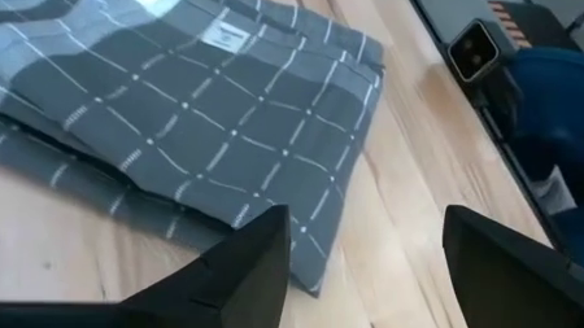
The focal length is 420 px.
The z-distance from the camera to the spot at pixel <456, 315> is 26.6 cm.
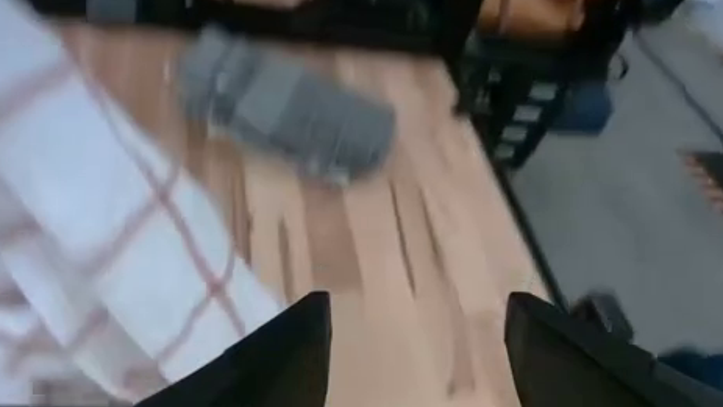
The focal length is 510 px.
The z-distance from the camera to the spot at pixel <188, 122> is 52.2 cm.
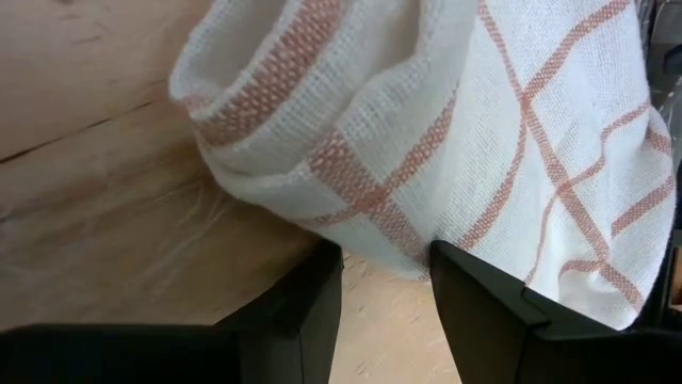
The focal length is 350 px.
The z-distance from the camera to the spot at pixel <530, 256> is 13.6 cm.
